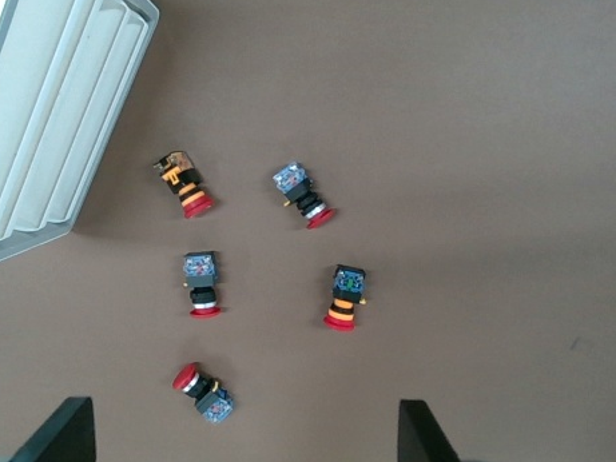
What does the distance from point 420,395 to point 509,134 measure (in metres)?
0.345

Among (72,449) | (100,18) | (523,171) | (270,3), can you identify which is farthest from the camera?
(523,171)

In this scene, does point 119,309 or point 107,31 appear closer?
point 107,31

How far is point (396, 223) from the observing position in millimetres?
637

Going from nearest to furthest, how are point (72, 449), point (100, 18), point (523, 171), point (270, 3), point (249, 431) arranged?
point (72, 449) < point (100, 18) < point (270, 3) < point (523, 171) < point (249, 431)

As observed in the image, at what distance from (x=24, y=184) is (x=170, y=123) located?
200mm

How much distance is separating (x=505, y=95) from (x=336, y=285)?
0.975ft

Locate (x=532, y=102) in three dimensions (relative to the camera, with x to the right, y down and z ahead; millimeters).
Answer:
(261, -151, 618)

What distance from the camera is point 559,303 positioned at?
0.662m

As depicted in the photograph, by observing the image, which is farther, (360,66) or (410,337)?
(410,337)

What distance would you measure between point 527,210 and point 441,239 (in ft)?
0.354

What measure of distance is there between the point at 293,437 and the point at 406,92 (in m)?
0.459

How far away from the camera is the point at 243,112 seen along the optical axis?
60.7cm

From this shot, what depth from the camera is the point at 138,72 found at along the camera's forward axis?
0.595 metres

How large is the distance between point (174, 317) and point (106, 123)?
0.820 ft

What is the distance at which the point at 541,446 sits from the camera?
69.5cm

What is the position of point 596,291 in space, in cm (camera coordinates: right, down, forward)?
(35.8, 7.6, 66.1)

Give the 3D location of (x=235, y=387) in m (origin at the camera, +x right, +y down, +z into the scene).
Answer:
(-0.094, 0.204, 0.666)

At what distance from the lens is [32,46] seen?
14.25 inches

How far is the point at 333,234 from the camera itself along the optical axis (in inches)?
25.04

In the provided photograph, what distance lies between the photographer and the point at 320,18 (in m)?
0.593

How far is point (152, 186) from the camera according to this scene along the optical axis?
619mm

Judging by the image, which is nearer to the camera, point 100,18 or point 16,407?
point 100,18
